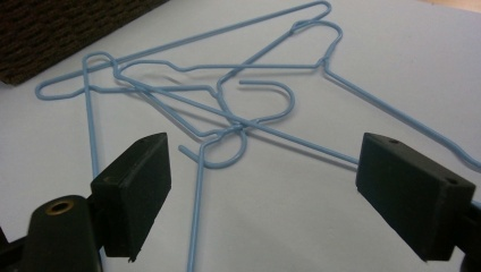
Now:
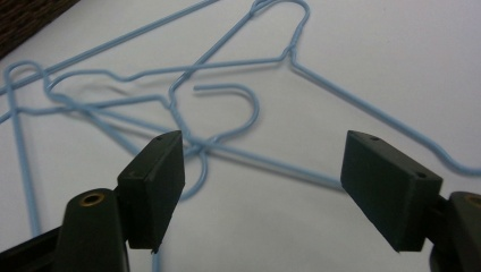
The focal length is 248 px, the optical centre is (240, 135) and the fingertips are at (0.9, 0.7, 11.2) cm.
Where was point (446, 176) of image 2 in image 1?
[472, 177]
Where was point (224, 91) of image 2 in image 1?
[264, 87]
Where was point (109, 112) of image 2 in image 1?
[164, 95]
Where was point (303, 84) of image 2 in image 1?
[334, 87]
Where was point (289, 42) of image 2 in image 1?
[323, 55]
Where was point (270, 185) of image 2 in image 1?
[301, 163]
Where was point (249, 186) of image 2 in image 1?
[281, 162]
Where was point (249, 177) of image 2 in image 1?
[282, 155]
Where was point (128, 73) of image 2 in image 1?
[185, 65]
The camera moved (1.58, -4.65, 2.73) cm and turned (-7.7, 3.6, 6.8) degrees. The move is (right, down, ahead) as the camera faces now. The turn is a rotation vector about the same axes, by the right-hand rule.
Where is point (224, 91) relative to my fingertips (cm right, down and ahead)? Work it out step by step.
Match in image 1: (264, 87)
Lens distortion: small
Corrected for the turn = (264, 87) rotated by (7.7, -3.6, -6.8) degrees = (241, 50)
Parallax in y = 50 - 91 = -41 px
Pixels from centre = 50 - 135 = -85 px
Depth = (focal length * move down - pixels from centre * move ahead) / parallax = (248 * (-4.65) - (-85) * 2.73) / (-41) = (-1153.2 - (-232.05)) / (-41) = -921.15 / (-41) = 22.5 cm
Right of the camera = (x - centre x) * depth / focal length = (224 - 240) * 22.5 / 248 = -1.5 cm
Down from the camera = (y - centre y) * depth / focal length = (91 - 135) * 22.5 / 248 = -4.0 cm
Offset = (right, down, depth) - fingertips = (-1.5, -4.0, 22.5) - (0.9, 0.7, 11.2) = (-2.4, -4.7, 11.3) cm
Would closing now pinch that exact spot? no
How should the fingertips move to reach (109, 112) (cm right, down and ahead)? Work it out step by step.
Match in image 1: (164, 95)
Lens distortion: small
Corrected for the turn = (164, 95) rotated by (7.7, -3.6, -6.8) degrees = (138, 69)
Parallax in y = 69 - 112 = -43 px
Pixels from centre = 69 - 135 = -66 px
Depth = (focal length * move down - pixels from centre * move ahead) / parallax = (248 * (-4.65) - (-66) * 2.73) / (-43) = (-1153.2 - (-180.18)) / (-43) = -973.02 / (-43) = 22.6 cm
Right of the camera = (x - centre x) * depth / focal length = (109 - 240) * 22.6 / 248 = -11.9 cm
Down from the camera = (y - centre y) * depth / focal length = (112 - 135) * 22.6 / 248 = -2.1 cm
Offset = (right, down, depth) - fingertips = (-11.9, -2.1, 22.6) - (0.9, 0.7, 11.2) = (-12.8, -2.8, 11.4) cm
Would closing now pinch that exact spot? no
